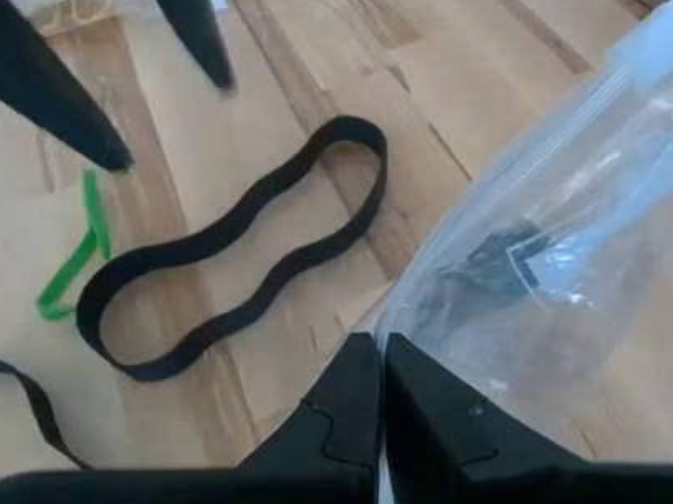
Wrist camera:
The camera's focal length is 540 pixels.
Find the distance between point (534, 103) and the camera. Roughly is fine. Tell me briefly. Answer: Maybe 27 cm.
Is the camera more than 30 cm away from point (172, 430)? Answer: nope
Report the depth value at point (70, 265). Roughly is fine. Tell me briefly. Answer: About 24 cm from the camera.
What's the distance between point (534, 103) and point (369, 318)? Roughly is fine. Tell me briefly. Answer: approx 14 cm
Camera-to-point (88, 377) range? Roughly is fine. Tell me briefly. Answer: Somewhere near 21 cm.
